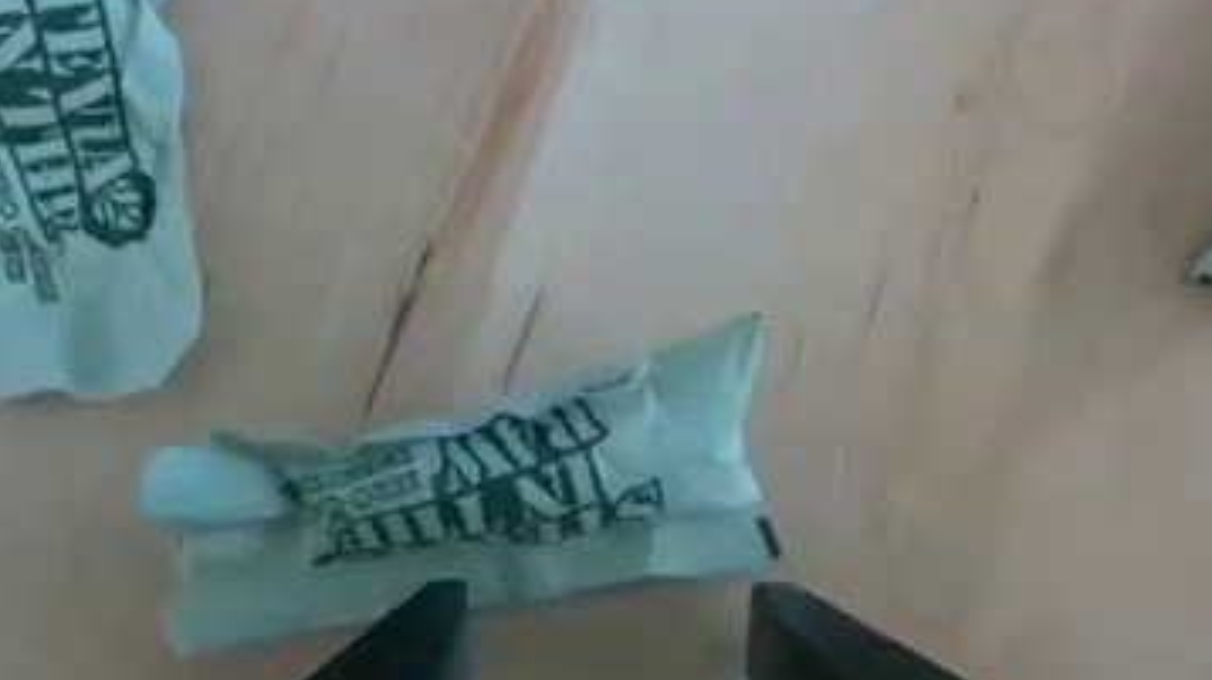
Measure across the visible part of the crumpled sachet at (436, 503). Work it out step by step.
Real size ≈ 5.7 cm
Edge pixels: (179, 552), (751, 444)
Size in pixels = √((751 − 179)² + (552 − 444)²) = 582 px
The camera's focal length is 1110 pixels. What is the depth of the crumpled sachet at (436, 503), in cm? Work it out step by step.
Depth = focal length × real size ÷ size in pixels = 1110 × 5.7 ÷ 582 = 10.9 cm
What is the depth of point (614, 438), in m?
0.10
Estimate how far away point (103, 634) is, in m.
0.11
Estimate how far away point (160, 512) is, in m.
0.11
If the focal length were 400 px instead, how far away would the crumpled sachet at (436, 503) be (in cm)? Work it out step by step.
Depth = focal length × real size ÷ size in pixels = 400 × 5.7 ÷ 582 = 3.9 cm
